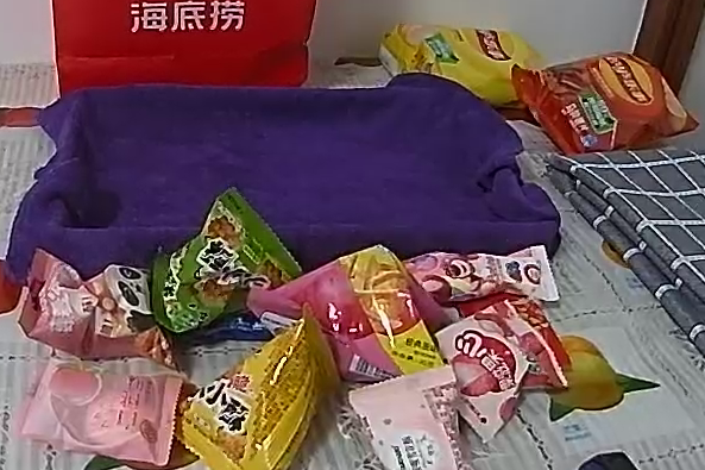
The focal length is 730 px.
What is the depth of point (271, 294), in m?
0.37
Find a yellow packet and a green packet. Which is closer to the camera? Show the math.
Yellow packet: pixel (262, 411), depth ≈ 32.9 cm
Green packet: pixel (220, 262), depth ≈ 37.6 cm
Depths: 32.9 < 37.6
Closer: yellow packet
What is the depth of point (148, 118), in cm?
58.6
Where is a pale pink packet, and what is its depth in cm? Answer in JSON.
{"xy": [428, 458], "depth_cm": 32.4}
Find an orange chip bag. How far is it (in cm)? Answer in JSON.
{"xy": [612, 101], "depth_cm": 63.3}
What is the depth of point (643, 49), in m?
0.82
